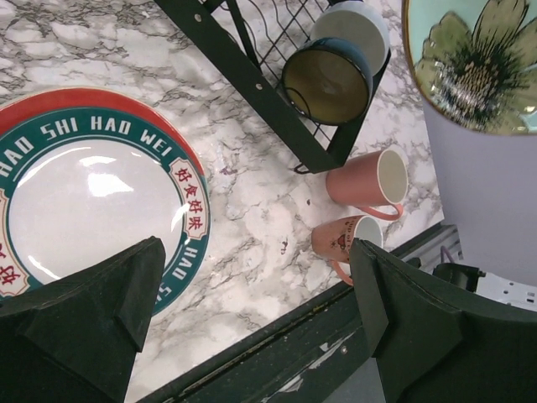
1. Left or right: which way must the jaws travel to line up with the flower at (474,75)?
Right, no doubt.
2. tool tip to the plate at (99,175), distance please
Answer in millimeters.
Something like 225 millimeters.
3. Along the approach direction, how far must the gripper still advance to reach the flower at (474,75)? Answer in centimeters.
Approx. 11 centimeters.
